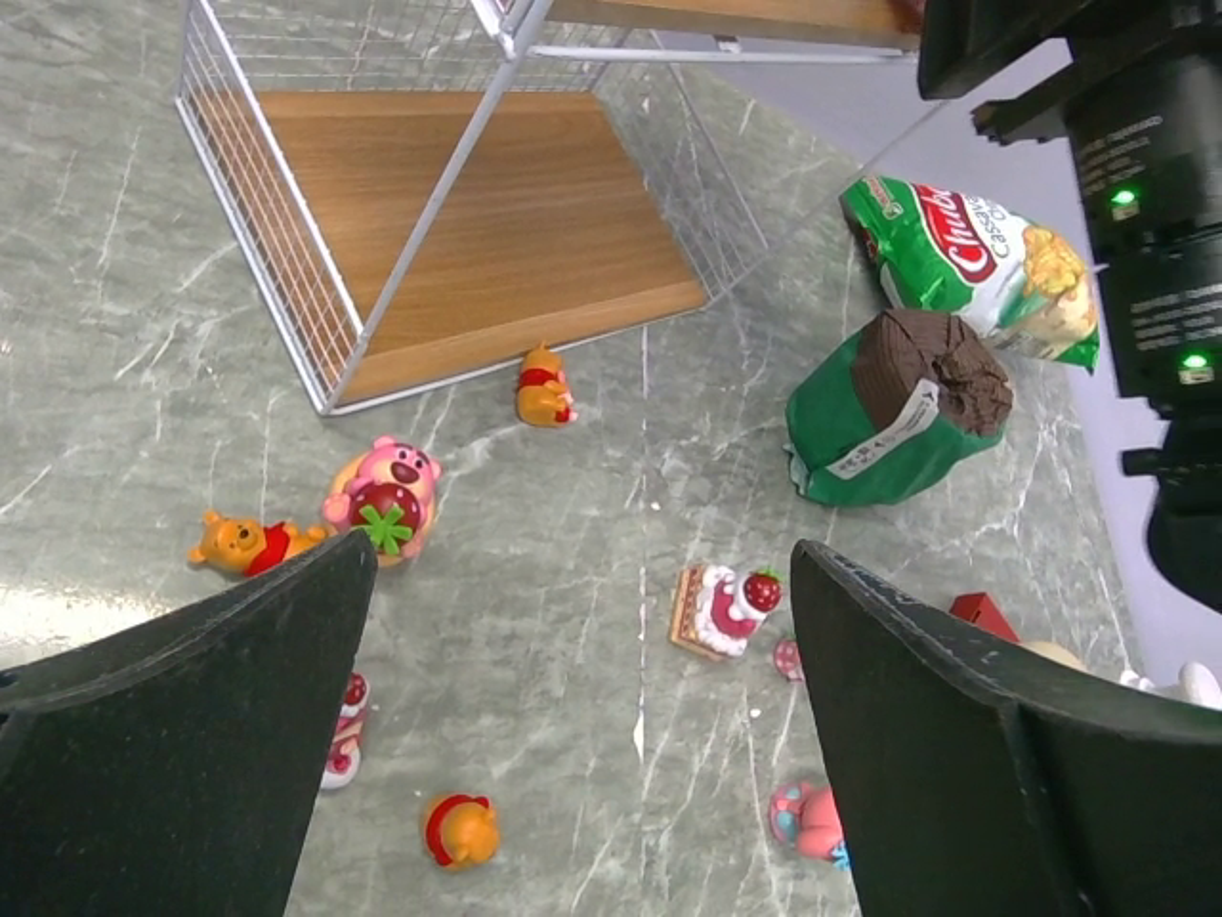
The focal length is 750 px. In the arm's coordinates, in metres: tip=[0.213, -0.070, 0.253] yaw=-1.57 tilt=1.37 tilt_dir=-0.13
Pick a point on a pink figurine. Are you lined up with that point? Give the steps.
Pink figurine: at (346, 768)
Going straight down, the gripper lands at: (307, 697)
Error right in the picture ≈ 0.017 m
Error up in the picture ≈ -0.031 m
Picture right, in the arm's axes = (cos(yaw), sin(yaw)) = (cos(-1.57), sin(-1.57)) = (0.001, -1.000)
Picture up, in the arm's axes = (-sin(yaw), cos(yaw)) = (1.000, 0.001)
Move = error right × picture right + error up × picture up = 0.017 × (0.001, -1.000) + (-0.031) × (1.000, 0.001) = (-0.031, -0.017) m
Goal = tip + move = (0.213, -0.070) + (-0.031, -0.017) = (0.182, -0.087) m
Distance to move = √((-0.031)² + (-0.017)²) = 0.035 m
Lined up (within 0.02 m)? 0.035 ≥ 0.02, so no
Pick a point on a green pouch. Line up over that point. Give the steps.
Green pouch: at (909, 396)
Going straight down, the gripper lands at: (307, 697)
Error right in the picture ≈ 0.313 m
Error up in the picture ≈ 0.200 m
Picture right, in the arm's axes = (cos(yaw), sin(yaw)) = (cos(-1.57), sin(-1.57)) = (0.001, -1.000)
Picture up, in the arm's axes = (-sin(yaw), cos(yaw)) = (1.000, 0.001)
Move = error right × picture right + error up × picture up = 0.313 × (0.001, -1.000) + 0.200 × (1.000, 0.001) = (0.200, -0.313) m
Goal = tip + move = (0.213, -0.070) + (0.200, -0.313) = (0.413, -0.383) m
Distance to move = √(0.200² + (-0.313)²) = 0.371 m
Already lined up (within 0.02 m)? 0.371 ≥ 0.02, so no
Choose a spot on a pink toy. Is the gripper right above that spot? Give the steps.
Pink toy: at (804, 816)
Going straight down, the gripper lands at: (307, 697)
Error right in the picture ≈ 0.283 m
Error up in the picture ≈ -0.046 m
Picture right, in the arm's axes = (cos(yaw), sin(yaw)) = (cos(-1.57), sin(-1.57)) = (0.001, -1.000)
Picture up, in the arm's axes = (-sin(yaw), cos(yaw)) = (1.000, 0.001)
Move = error right × picture right + error up × picture up = 0.283 × (0.001, -1.000) + (-0.046) × (1.000, 0.001) = (-0.046, -0.283) m
Goal = tip + move = (0.213, -0.070) + (-0.046, -0.283) = (0.167, -0.353) m
Distance to move = √((-0.046)² + (-0.283)²) = 0.287 m
Lined up (within 0.02 m)? 0.287 ≥ 0.02, so no
